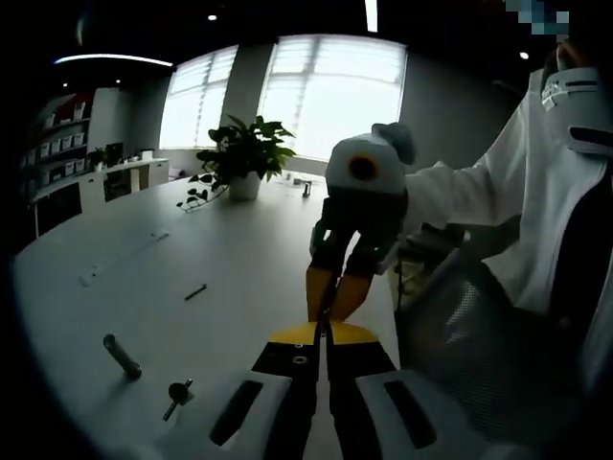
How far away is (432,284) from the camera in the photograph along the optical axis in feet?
0.95

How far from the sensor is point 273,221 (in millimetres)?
635

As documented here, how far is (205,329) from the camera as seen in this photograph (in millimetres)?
229

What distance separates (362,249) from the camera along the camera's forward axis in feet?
0.55

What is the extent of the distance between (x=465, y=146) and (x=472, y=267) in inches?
96.62

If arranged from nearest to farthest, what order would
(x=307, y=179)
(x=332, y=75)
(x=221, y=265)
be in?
(x=221, y=265), (x=307, y=179), (x=332, y=75)

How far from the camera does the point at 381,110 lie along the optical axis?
1.97 meters

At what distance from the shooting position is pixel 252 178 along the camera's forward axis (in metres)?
0.75

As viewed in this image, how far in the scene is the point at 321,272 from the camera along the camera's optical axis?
0.515ft

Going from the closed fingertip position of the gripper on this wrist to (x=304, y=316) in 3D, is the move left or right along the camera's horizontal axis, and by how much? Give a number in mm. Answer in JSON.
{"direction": "left", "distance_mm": 28}

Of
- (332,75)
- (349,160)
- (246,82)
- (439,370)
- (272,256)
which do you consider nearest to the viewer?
(349,160)

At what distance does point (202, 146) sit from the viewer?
8.751 ft

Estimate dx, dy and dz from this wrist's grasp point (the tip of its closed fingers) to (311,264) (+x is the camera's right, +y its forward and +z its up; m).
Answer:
(-0.010, 0.050, 0.033)

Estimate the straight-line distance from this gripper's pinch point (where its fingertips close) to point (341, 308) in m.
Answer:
0.03

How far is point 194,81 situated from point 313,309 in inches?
161.42

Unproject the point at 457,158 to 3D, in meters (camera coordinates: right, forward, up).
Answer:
(1.638, 1.884, 0.893)

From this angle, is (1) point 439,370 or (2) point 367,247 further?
(1) point 439,370

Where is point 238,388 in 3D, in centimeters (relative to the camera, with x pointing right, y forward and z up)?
(-2.7, 4.8, -5.1)

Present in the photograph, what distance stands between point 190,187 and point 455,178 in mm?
1109

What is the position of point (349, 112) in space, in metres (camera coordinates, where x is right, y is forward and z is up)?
(0.344, 2.063, 1.425)

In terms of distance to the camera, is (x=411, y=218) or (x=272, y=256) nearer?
(x=411, y=218)

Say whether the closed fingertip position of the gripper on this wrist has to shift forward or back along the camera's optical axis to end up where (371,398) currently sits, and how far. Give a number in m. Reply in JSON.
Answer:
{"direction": "back", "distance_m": 0.071}

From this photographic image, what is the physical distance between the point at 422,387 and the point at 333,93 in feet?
8.60

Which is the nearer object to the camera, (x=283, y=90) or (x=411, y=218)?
(x=411, y=218)

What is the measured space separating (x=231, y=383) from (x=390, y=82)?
106.12 inches

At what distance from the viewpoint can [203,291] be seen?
0.29 meters

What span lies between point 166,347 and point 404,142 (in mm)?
368
